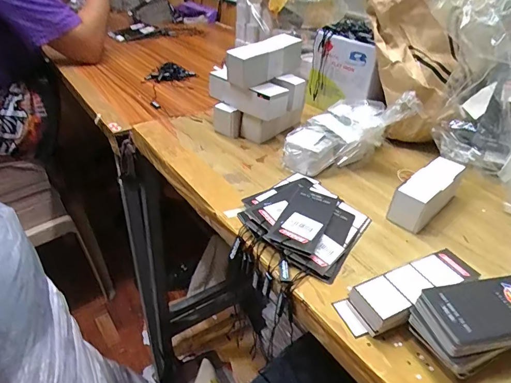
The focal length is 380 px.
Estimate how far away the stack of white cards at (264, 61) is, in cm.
55.9
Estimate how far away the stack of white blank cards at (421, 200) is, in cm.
45.5
